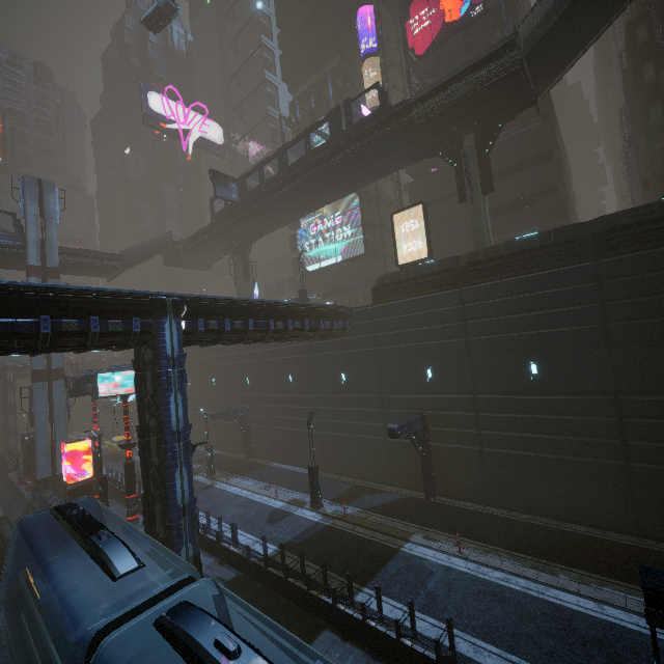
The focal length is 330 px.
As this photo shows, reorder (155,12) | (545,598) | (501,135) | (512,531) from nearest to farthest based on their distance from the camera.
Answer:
(545,598) → (512,531) → (501,135) → (155,12)

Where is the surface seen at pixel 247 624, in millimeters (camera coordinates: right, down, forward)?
(-2943, 10165, 11555)

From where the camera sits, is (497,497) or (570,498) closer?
(570,498)

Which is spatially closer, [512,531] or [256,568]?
[256,568]

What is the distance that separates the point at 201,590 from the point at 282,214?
31175 mm

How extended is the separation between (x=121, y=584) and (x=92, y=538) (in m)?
1.77

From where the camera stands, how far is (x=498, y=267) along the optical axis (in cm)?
1770

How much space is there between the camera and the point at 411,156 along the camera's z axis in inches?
956

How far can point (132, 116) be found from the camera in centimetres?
7862

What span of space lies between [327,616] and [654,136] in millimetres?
35383

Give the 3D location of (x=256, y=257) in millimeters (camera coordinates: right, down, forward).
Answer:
(-12433, -12261, 54875)

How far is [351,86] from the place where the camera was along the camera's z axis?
40.1 meters

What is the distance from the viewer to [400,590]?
40.6 feet

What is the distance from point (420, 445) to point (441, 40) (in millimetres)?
32669

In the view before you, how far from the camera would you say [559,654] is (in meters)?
9.34

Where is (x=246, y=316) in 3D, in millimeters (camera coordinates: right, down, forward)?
(-4339, -763, 16828)

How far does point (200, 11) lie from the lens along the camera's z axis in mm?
64875

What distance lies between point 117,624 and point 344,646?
24.6 ft

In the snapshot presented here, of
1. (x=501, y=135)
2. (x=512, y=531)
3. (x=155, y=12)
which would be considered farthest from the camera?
(x=155, y=12)

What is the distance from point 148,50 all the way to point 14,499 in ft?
283

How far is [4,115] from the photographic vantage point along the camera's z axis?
7919 centimetres

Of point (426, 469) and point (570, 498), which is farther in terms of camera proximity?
point (426, 469)

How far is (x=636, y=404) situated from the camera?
14.0 meters
